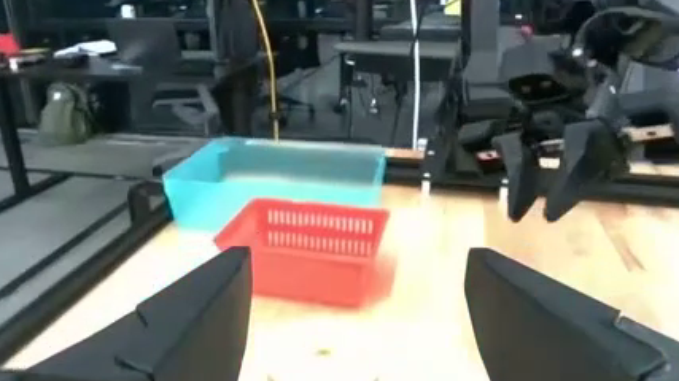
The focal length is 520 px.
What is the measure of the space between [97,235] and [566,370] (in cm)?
254.6

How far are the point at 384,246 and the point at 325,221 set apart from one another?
0.082 metres

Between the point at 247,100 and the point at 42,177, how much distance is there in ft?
4.978

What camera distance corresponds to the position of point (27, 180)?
2815 mm

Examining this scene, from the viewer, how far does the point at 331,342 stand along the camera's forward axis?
440 mm

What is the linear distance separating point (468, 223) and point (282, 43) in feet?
9.946

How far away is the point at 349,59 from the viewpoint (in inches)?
47.24

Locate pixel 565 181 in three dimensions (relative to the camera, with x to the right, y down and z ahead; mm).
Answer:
(176, -7, 412)

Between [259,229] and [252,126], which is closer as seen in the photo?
[259,229]

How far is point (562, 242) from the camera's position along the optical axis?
2.007 feet

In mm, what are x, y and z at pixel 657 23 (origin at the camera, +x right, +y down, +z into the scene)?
(241, -128, 401)

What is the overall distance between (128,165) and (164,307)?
11.250ft

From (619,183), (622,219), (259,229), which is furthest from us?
(619,183)

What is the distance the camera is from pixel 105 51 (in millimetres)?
2343

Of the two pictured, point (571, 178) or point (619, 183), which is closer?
point (571, 178)

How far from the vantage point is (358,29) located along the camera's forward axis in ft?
4.031

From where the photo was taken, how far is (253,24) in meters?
2.557

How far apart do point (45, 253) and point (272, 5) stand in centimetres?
210.6

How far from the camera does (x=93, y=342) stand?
6.4 cm

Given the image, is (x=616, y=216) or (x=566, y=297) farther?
(x=616, y=216)

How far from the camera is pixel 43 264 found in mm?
2041

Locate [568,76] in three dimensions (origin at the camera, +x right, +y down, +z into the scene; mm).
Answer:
(178, -89, 409)

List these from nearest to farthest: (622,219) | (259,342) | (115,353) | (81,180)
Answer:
(115,353) → (259,342) → (622,219) → (81,180)
